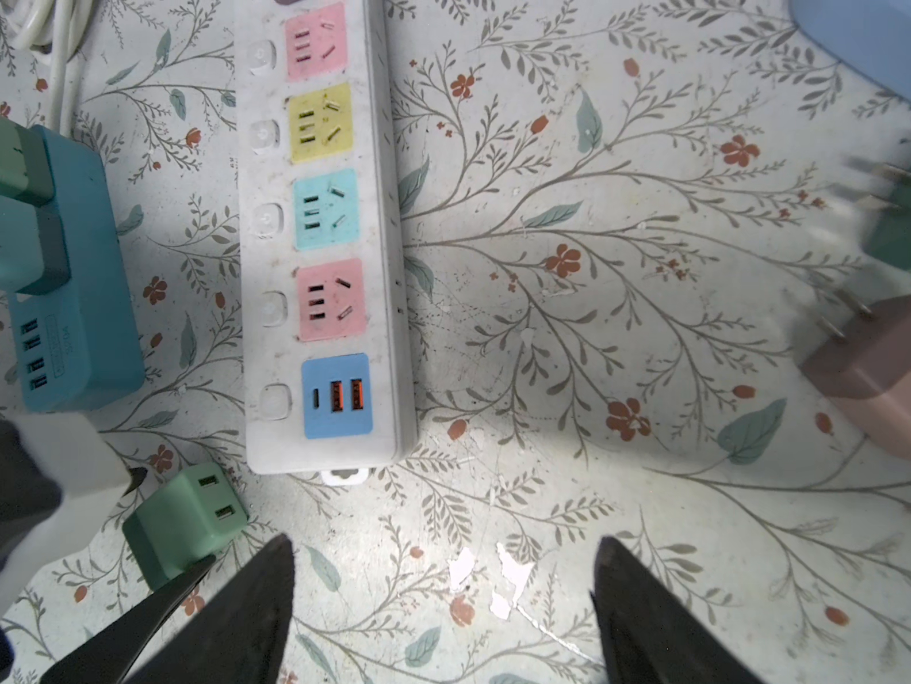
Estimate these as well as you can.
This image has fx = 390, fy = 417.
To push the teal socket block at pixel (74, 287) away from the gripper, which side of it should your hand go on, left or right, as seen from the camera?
Right.
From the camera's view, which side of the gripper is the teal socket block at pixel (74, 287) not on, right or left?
Right.
